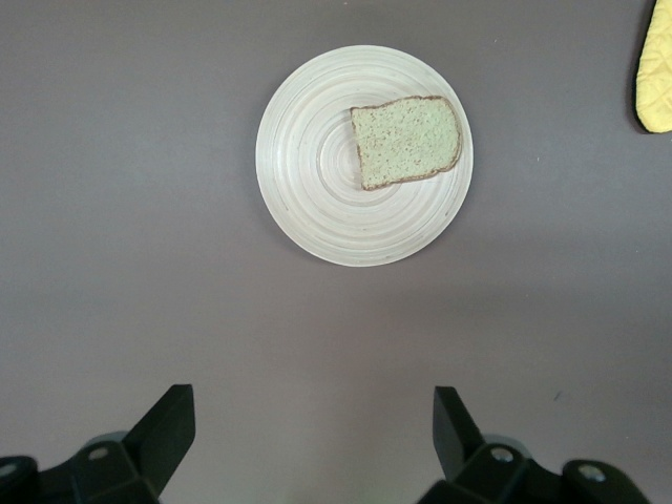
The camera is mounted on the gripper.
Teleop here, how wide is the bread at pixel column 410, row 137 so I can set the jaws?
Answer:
Roughly 0.142m
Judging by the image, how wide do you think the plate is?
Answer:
Roughly 0.298m
